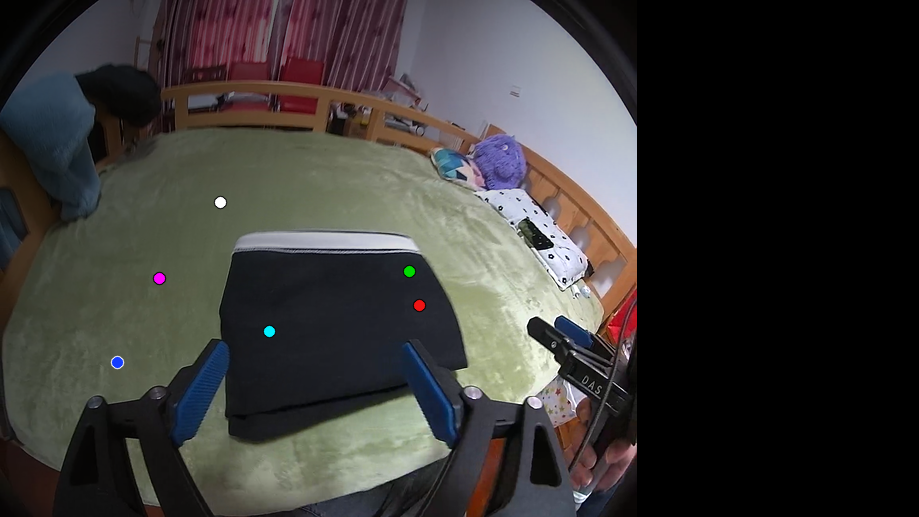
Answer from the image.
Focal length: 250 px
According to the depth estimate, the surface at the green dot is fourteen inches from the camera.
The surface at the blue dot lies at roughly nine inches from the camera.
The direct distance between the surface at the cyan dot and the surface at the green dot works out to nine inches.
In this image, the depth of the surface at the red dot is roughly thirteen inches.
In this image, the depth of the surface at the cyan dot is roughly eleven inches.
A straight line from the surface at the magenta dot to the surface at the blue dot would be six inches long.
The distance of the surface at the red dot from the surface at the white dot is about eighteen inches.
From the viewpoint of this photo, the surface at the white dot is twenty inches away.
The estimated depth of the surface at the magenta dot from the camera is thirteen inches.
